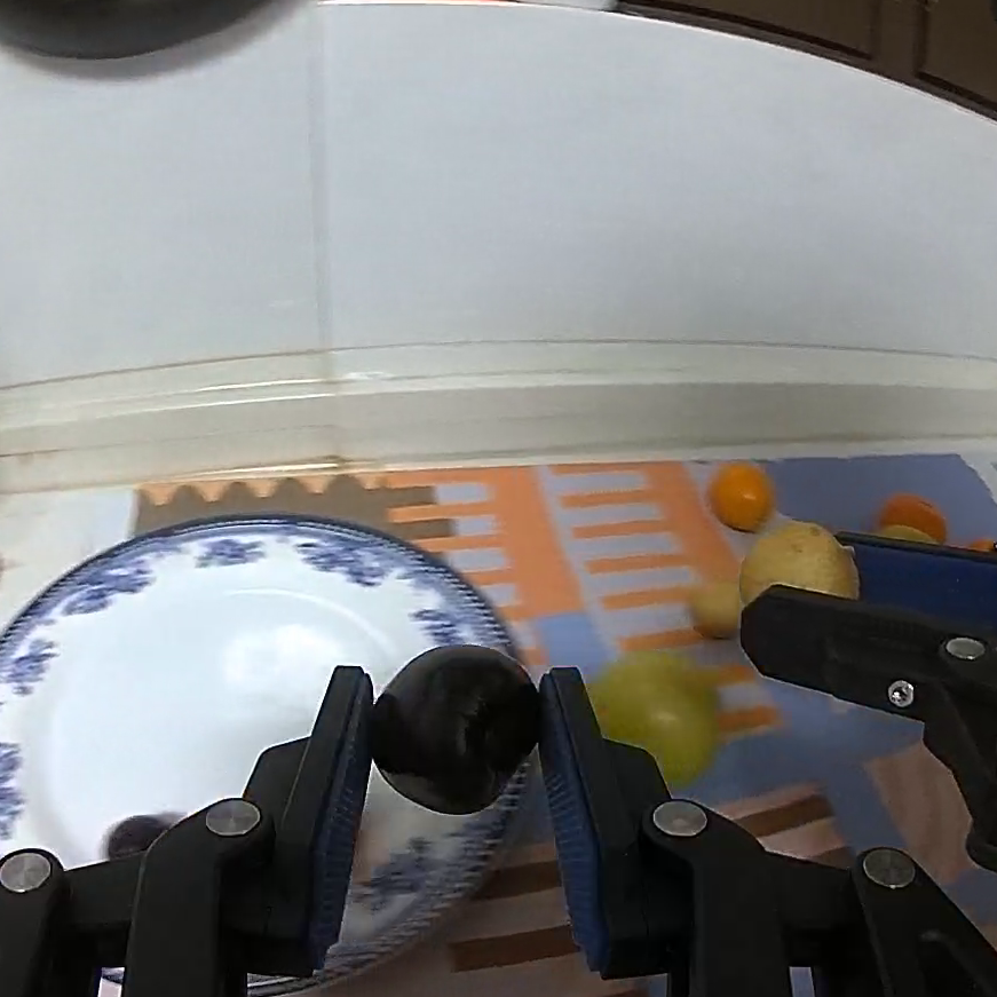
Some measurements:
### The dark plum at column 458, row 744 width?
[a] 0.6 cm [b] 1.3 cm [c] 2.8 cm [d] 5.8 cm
c

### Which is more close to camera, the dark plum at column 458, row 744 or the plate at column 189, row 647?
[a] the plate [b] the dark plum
b

